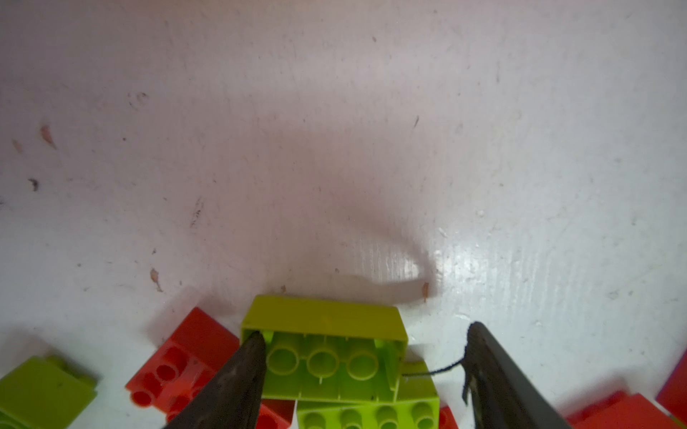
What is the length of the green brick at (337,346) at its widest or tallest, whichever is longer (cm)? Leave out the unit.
5.2
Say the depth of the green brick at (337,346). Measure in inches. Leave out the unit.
3.7
